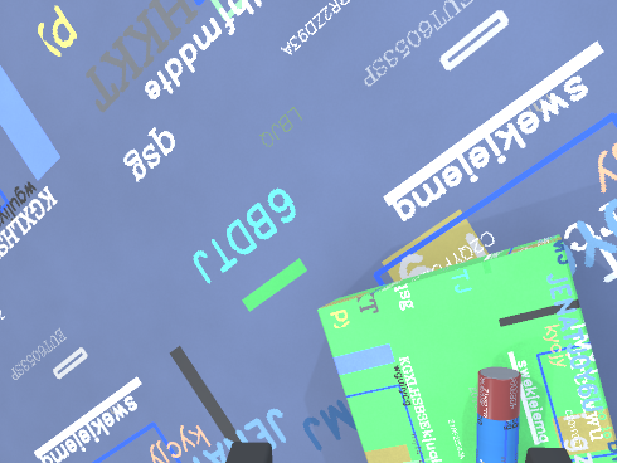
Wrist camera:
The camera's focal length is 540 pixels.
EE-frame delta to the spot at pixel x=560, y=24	6 cm right, then 10 cm up, then 10 cm forward
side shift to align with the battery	4 cm right
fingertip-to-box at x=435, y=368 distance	6 cm
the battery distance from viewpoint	18 cm
